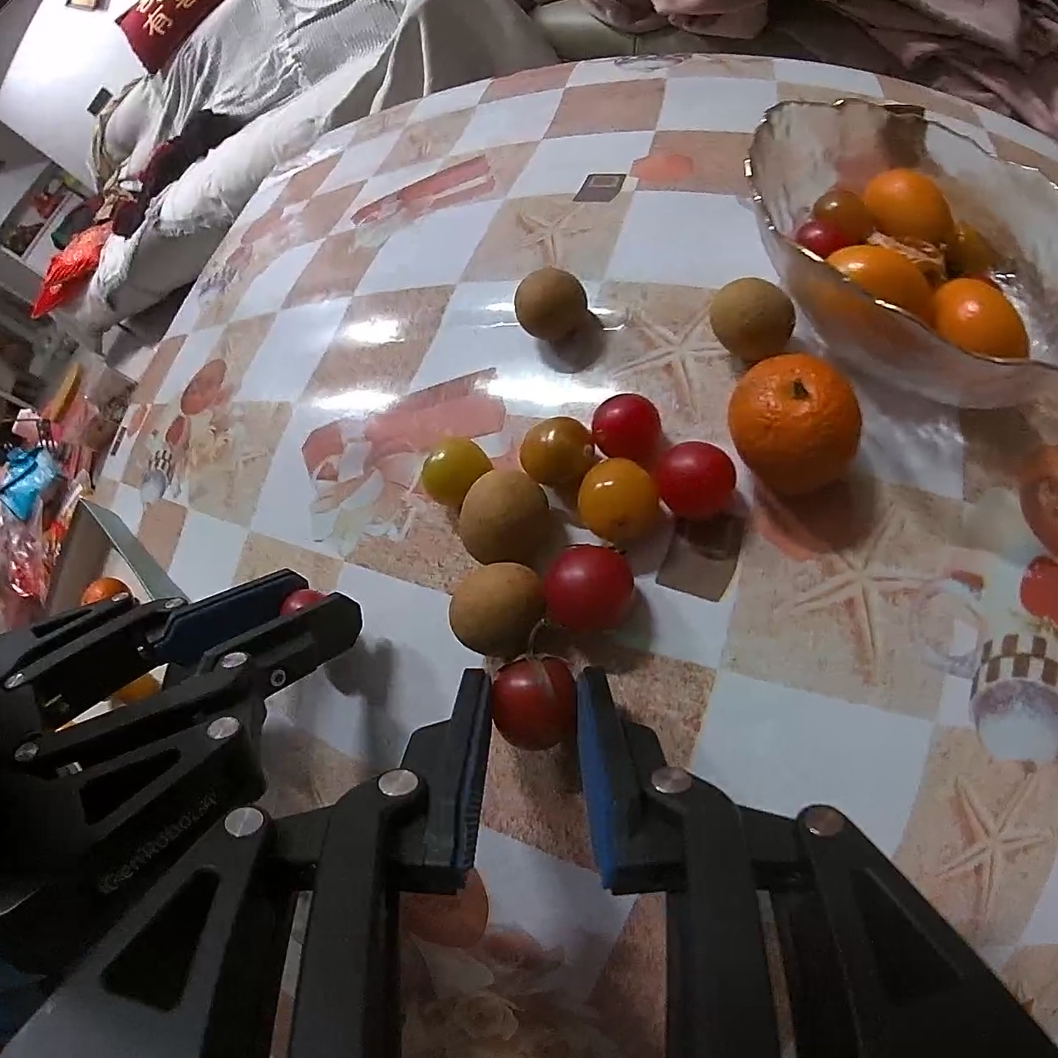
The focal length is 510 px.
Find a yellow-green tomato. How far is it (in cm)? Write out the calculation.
Location: (457, 470)
Endpoints: (430, 497), (476, 443)
Size in the image = sqrt((476 - 430)**2 + (497 - 443)**2) = 71 px
Real size ~ 2.2 cm
Distance from the camera = focal length * real size / size in the image = 510 * 2.2 / 71 = 15.8 cm
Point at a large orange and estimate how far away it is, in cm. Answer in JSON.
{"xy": [794, 423], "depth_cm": 10.6}
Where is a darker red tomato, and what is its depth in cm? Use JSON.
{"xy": [533, 711], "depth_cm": 11.5}
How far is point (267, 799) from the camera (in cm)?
16.5
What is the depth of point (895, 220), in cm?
10.9
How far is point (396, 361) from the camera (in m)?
0.197
